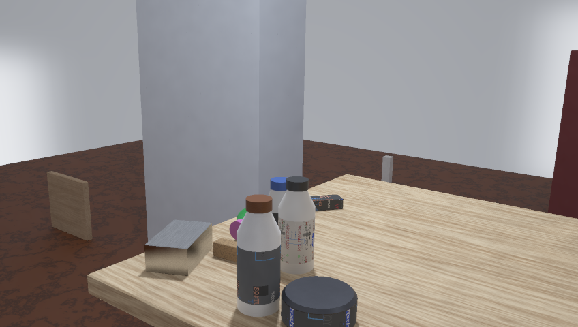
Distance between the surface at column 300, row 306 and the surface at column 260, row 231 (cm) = 9.1
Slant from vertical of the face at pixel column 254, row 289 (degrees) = 0
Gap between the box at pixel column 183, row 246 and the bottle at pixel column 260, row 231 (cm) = 9.7
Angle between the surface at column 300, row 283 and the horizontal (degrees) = 0
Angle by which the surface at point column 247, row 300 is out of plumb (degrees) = 1
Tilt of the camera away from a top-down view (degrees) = 76
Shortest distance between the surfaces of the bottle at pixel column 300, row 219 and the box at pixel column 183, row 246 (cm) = 10.8
